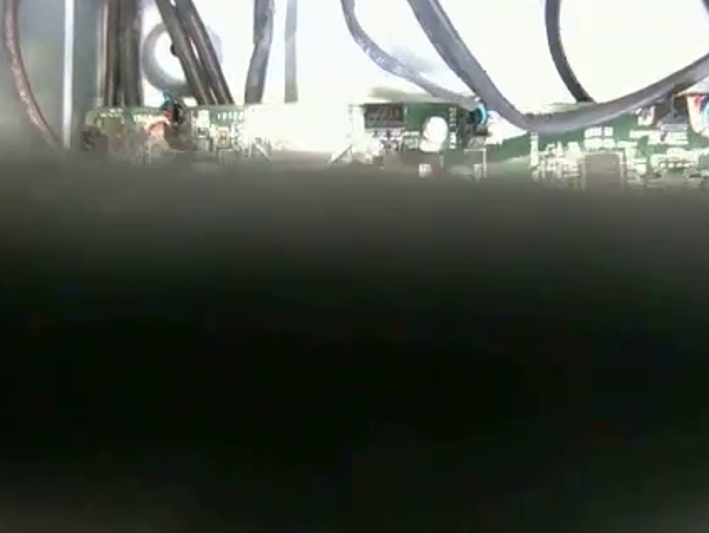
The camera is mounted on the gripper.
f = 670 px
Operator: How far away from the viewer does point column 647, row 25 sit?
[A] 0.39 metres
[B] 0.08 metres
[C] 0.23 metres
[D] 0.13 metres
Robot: C
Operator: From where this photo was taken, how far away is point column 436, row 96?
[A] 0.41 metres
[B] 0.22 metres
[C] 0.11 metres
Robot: B
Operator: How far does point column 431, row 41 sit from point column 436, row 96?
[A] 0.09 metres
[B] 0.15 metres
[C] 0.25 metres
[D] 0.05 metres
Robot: D
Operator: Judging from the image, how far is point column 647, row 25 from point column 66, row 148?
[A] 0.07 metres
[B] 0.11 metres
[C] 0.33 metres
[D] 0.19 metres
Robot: D
